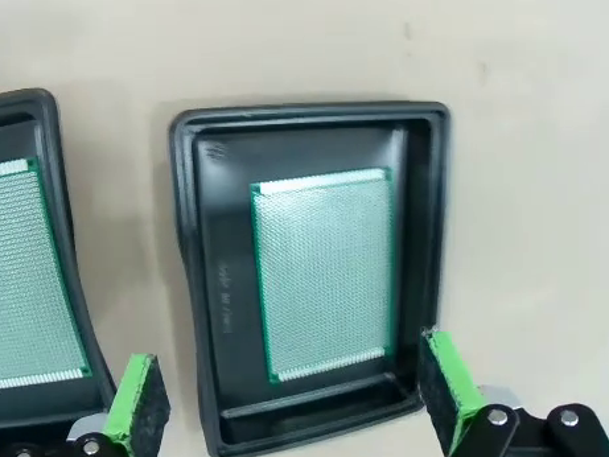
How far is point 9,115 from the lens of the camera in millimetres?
170

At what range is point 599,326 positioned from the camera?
0.39 m

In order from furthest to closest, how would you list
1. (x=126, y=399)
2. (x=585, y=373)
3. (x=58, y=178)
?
(x=585, y=373)
(x=58, y=178)
(x=126, y=399)

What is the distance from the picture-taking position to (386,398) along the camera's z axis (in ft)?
0.93

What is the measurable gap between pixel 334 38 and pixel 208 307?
0.506ft

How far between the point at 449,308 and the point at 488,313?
3.8 centimetres

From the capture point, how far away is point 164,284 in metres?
0.24

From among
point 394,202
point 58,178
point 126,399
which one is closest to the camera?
point 126,399

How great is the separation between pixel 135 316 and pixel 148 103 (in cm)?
10.9

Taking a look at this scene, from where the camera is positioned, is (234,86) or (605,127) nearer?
(234,86)

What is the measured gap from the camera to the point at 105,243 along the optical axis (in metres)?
0.22

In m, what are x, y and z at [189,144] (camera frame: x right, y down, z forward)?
(-0.053, -0.038, 0.213)

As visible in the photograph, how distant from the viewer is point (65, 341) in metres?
0.22

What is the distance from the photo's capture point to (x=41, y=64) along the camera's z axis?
0.622 feet

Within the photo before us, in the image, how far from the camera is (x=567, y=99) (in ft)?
0.98

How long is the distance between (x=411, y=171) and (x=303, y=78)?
0.259 ft

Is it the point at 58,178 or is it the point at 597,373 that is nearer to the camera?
the point at 58,178

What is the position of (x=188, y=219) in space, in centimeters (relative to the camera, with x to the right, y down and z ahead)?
(-5.5, -0.4, 22.0)

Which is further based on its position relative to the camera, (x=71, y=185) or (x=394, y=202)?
(x=394, y=202)

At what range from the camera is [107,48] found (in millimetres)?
198

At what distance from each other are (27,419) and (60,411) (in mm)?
22

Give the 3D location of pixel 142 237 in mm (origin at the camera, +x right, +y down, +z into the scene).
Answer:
(-81, 5, 228)

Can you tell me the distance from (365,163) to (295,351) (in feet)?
0.38
